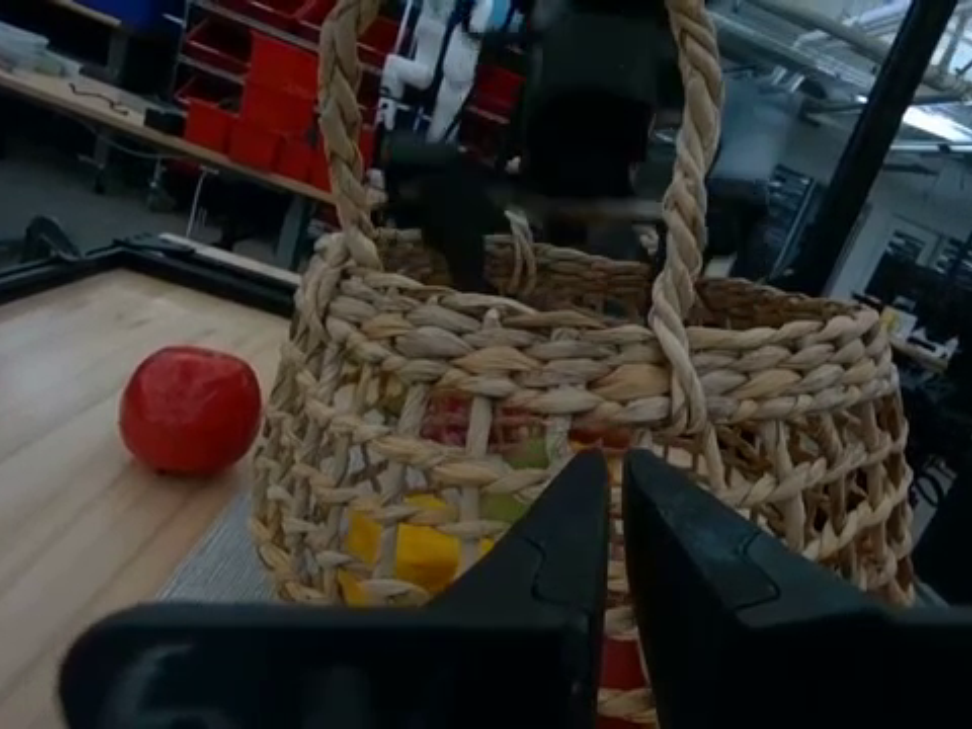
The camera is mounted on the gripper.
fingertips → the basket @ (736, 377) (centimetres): 7.2
